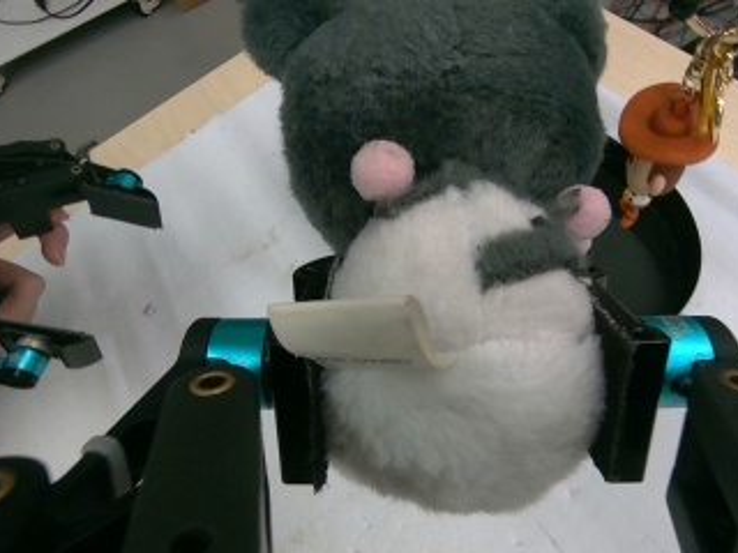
the plush toy at (446, 231) observed depth: 0.065 metres.
